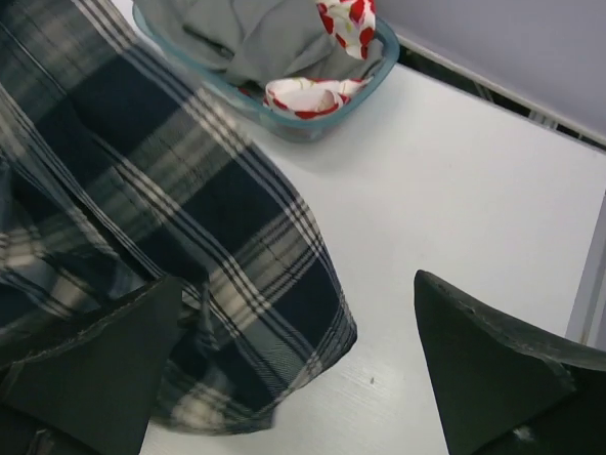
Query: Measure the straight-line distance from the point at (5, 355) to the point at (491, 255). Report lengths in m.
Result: roughly 0.544 m
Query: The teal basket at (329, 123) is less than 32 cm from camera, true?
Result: no
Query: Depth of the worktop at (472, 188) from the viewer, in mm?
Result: roughly 567 mm
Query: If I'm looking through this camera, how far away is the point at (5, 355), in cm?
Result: roughly 8.2 cm
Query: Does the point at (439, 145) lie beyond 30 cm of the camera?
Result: yes
